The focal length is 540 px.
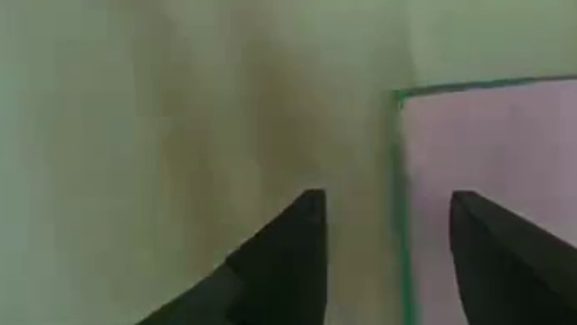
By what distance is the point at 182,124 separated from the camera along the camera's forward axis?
0.126 meters

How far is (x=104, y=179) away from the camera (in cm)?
12.7

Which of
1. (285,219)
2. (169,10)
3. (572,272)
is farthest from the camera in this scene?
(169,10)

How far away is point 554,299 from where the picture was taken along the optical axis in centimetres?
6.5

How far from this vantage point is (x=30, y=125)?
12.6 centimetres

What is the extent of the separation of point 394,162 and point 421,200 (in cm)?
1.1

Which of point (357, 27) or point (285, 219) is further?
point (357, 27)

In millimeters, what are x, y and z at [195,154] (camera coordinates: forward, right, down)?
(126, -21, -2)

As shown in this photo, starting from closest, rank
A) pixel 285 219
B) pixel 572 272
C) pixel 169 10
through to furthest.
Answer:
pixel 572 272, pixel 285 219, pixel 169 10

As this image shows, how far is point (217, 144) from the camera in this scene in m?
0.126

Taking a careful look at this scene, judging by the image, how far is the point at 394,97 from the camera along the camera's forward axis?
12.5 cm

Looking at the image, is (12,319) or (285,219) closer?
(285,219)

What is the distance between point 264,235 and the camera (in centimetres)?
8.4

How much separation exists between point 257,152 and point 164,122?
2.2 centimetres

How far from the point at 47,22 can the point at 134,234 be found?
5.1cm

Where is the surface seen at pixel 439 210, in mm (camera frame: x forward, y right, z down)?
(128, 36, 11)

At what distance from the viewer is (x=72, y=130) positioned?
0.413ft

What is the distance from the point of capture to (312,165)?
0.127 meters

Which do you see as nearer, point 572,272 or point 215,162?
point 572,272

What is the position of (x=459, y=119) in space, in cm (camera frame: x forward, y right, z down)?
(12.6, 4.1, -1.0)

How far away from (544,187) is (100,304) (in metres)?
0.107

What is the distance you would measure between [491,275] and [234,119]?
2.61 inches

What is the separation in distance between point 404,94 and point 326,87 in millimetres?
19
